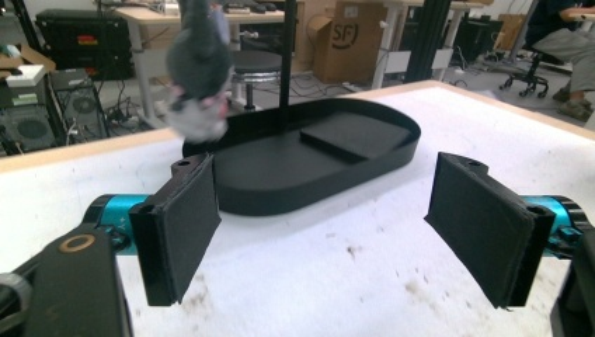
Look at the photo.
Who's farther from the camera here, pixel (543, 107) or pixel (418, 131)? -> pixel (543, 107)
Guess how far pixel (293, 169) is from the lens. (Unit: centimetres) -> 33.0
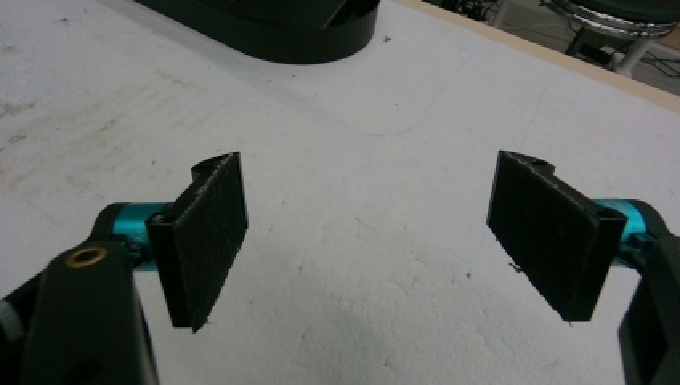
Who's farther from the camera here, pixel (209, 265) or pixel (380, 23)? -> pixel (380, 23)
Guess how far pixel (571, 308) is from the lens. (Unit: centimetres) -> 8.0
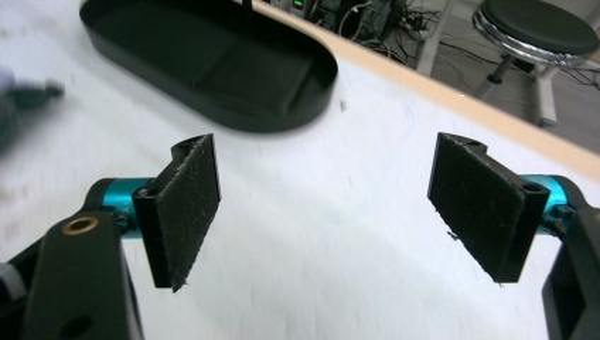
Who's farther from the camera here, pixel (331, 292) or pixel (98, 240)? -> pixel (331, 292)
Guess how far pixel (55, 138) is from the lens. (Unit: centimetres) -> 24.9
